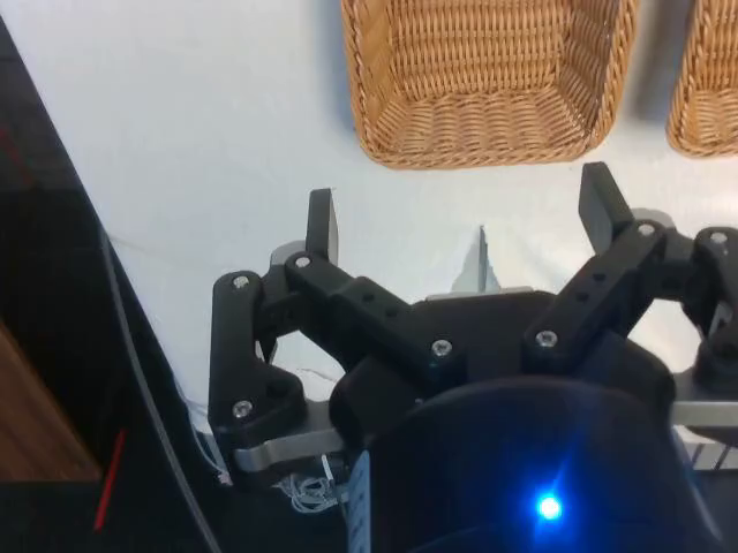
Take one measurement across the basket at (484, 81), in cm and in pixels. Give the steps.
True size ≈ 19.8 cm
Edge pixels: (351, 84), (623, 84)
Apparent size = 623 − 351 = 272 px
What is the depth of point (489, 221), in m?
0.691
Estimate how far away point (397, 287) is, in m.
0.757
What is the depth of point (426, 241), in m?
0.712
